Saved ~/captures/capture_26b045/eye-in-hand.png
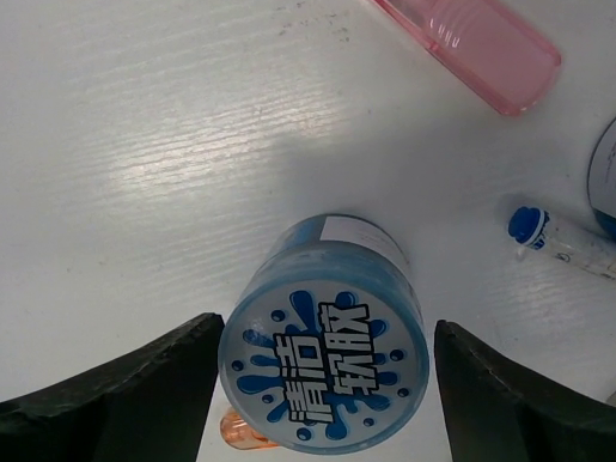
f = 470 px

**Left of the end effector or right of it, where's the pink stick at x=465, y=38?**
right

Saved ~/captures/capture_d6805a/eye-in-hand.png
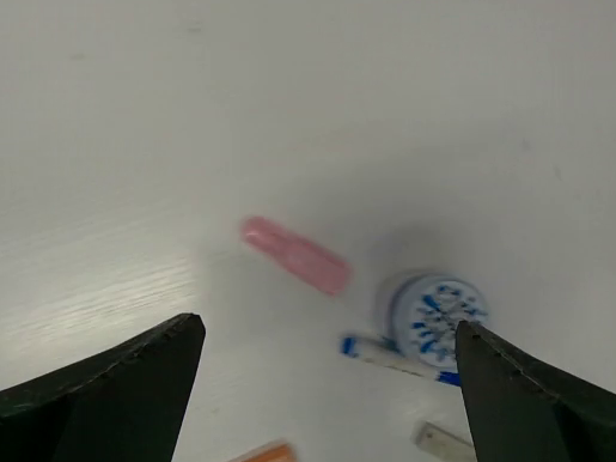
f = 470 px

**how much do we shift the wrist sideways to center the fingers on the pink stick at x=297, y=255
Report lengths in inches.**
left by 1.2

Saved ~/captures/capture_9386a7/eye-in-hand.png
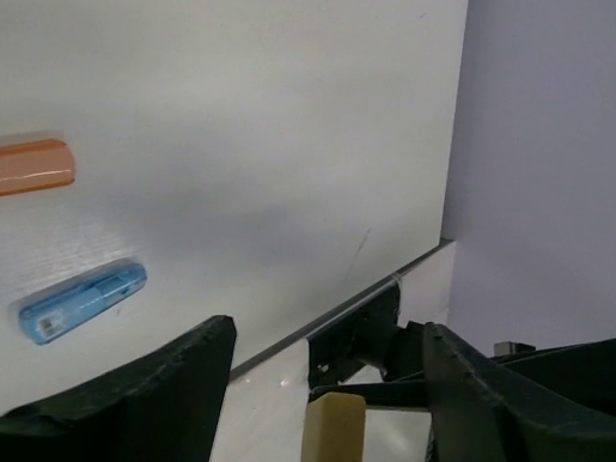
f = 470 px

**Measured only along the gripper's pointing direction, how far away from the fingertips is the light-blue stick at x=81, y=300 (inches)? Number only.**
3.9

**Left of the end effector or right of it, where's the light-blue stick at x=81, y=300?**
left

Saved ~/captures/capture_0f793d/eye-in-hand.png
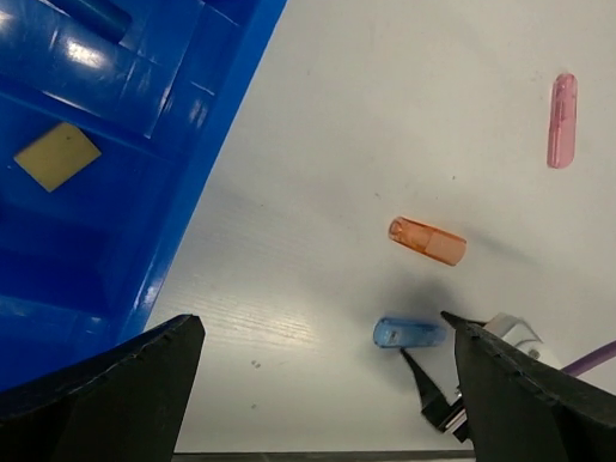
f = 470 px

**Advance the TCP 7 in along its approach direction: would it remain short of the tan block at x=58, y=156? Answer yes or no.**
No.

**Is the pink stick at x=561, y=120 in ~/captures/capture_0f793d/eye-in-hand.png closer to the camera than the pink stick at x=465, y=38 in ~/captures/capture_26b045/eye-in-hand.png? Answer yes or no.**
No.

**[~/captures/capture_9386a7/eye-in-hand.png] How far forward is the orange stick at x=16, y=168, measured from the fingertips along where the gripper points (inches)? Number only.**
5.0

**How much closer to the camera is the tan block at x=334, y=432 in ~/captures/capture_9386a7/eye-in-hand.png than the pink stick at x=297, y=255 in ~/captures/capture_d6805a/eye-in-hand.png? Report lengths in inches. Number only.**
8.3

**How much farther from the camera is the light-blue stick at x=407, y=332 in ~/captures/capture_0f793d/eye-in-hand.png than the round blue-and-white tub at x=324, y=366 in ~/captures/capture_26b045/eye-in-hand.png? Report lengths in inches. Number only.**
11.5

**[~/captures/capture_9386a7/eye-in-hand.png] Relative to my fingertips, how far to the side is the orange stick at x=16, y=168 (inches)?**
left by 7.0

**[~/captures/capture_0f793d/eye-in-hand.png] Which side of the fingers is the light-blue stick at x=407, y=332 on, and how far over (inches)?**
right by 2.4

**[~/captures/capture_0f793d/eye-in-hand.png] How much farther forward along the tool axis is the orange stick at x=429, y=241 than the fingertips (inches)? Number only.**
7.5

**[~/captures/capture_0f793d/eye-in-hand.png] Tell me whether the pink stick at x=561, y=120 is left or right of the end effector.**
right

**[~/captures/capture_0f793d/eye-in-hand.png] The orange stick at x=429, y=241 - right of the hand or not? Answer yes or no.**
Yes.

